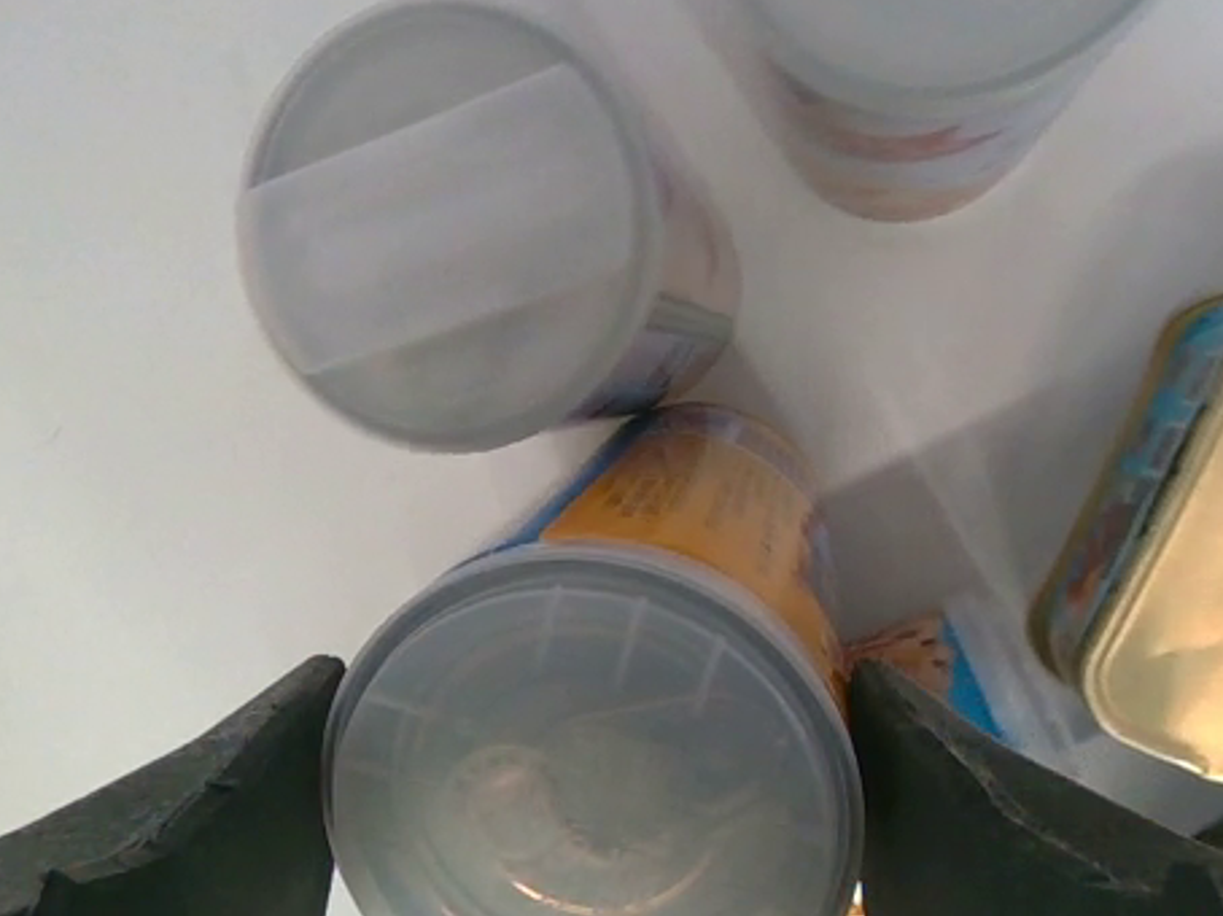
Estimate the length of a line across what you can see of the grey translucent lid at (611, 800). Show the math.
Actual span ≈ 6.3 cm
Edges: (327, 800), (857, 800)
Apparent span = 857 - 327 = 530 px
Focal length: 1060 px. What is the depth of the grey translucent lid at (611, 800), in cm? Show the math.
Distance = focal length · actual span / apparent span = 1060 · 6.3 / 530 = 12.6 cm
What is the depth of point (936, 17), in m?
0.14
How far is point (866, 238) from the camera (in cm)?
25.4
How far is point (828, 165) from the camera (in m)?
0.20
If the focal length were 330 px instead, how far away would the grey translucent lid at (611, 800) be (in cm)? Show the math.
Distance = focal length · actual span / apparent span = 330 · 6.3 / 530 = 3.9 cm
